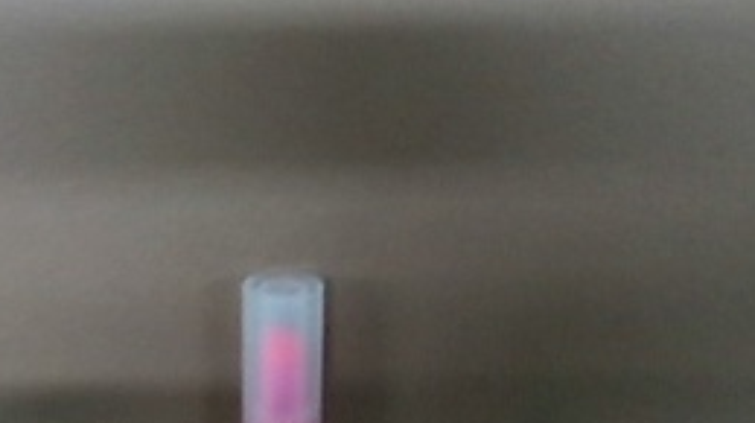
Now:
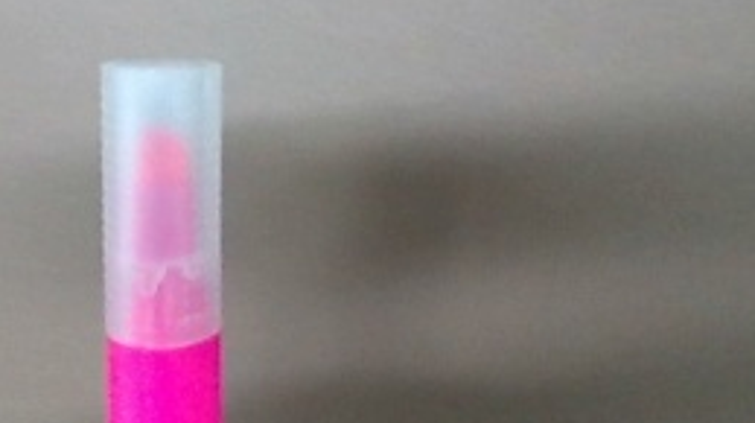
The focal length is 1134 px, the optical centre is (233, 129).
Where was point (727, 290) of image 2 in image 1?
[362, 328]
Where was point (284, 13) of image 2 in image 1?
out of view
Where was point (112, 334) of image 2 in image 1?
moved
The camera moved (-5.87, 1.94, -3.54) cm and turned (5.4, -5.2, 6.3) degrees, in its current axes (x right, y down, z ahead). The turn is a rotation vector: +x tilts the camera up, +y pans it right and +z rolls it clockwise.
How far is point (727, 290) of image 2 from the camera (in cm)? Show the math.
Match in image 1: (362, 328)
Lens distortion: small
Without the rotation = (362, 328) rotated by (-5.4, 5.2, -6.3) degrees = (499, 422)
Parallax in x = 499 - 727 = -228 px
Pixels from centre = 499 - 233 = 266 px
Depth = (focal length * move right - pixels from centre * move ahead) / parallax = (1134 * (-5.87) - 266 * (-3.54)) / (-228) = (-6656.58 - (-941.64)) / (-228) = -5714.94 / (-228) = 25.1 cm
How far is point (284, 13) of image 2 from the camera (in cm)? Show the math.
Match in image 1: out of view, so can't triangulate
Depth ≈ 24.7 cm
